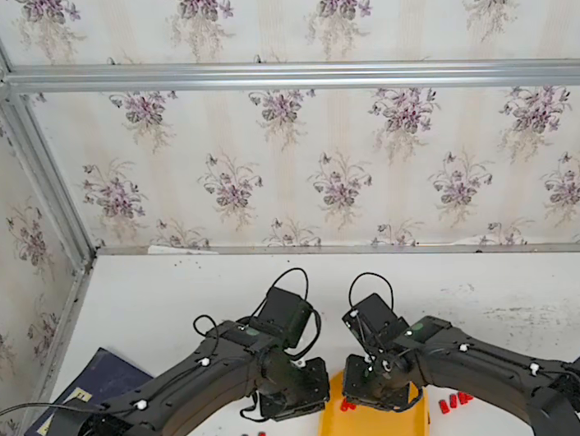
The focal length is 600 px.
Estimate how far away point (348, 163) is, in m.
1.126
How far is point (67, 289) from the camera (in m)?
1.212
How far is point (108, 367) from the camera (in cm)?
101.8
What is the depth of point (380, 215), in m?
1.211
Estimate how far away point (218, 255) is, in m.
1.240
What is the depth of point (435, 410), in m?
0.984
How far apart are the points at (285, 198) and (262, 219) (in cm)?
7.1
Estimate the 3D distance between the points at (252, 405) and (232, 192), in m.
0.560
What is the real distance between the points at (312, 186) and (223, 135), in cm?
19.4
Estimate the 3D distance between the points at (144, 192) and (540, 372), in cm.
86.4
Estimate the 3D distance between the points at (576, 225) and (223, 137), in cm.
72.2
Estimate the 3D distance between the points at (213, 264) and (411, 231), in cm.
41.5
